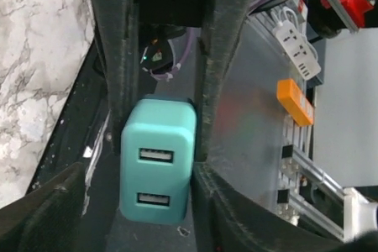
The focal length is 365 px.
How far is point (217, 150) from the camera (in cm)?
68.1
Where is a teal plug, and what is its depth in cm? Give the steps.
Pixel: (158, 160)
Edge pixels: (150, 223), (162, 99)
Apparent size = sqrt((162 - 150)**2 + (223 - 99)**2) = 125 px
Actual size ~ 4.9 cm
Depth = focal length * actual size / apparent size = 365 * 4.9 / 125 = 14.3 cm
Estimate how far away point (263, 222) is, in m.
0.085
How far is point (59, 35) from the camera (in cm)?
50.9
